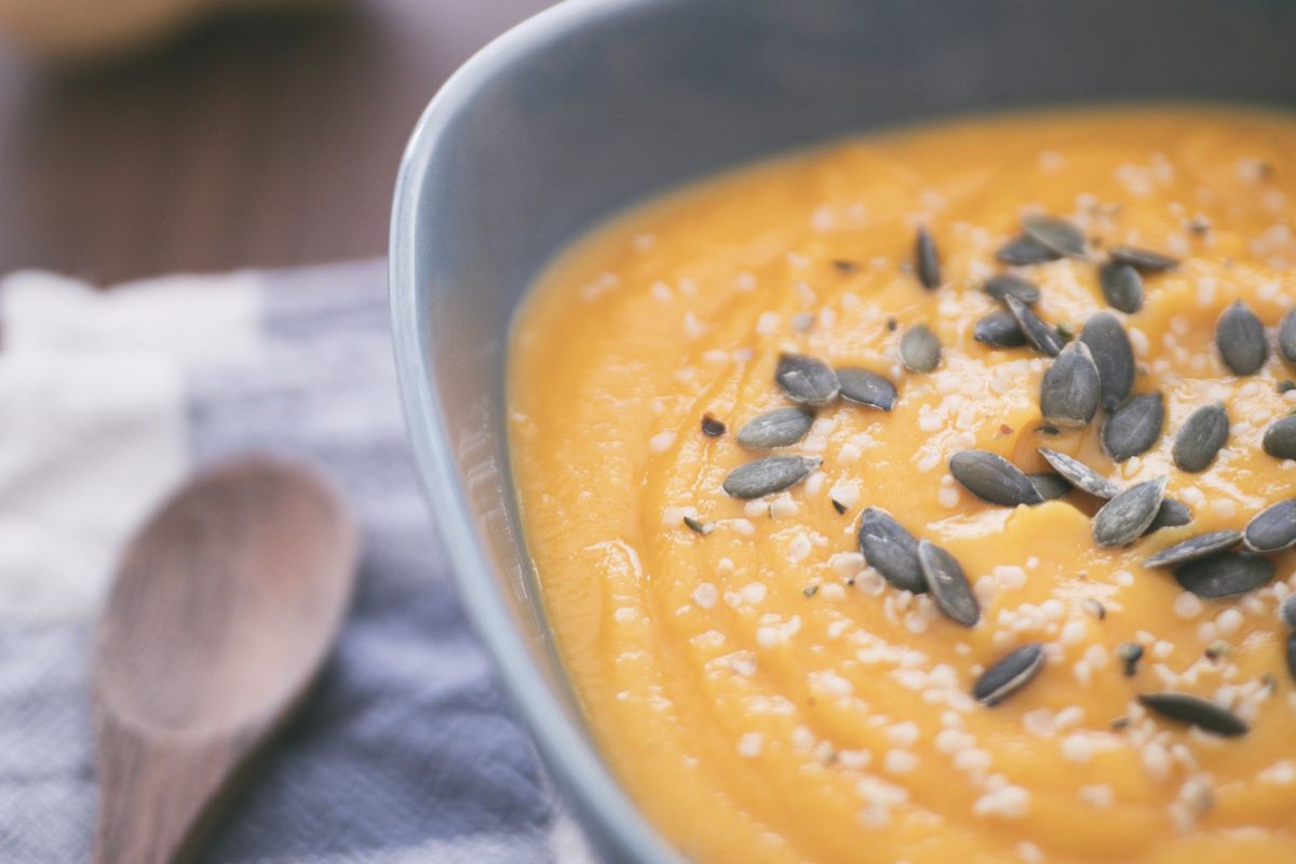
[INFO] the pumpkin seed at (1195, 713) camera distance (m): 0.23
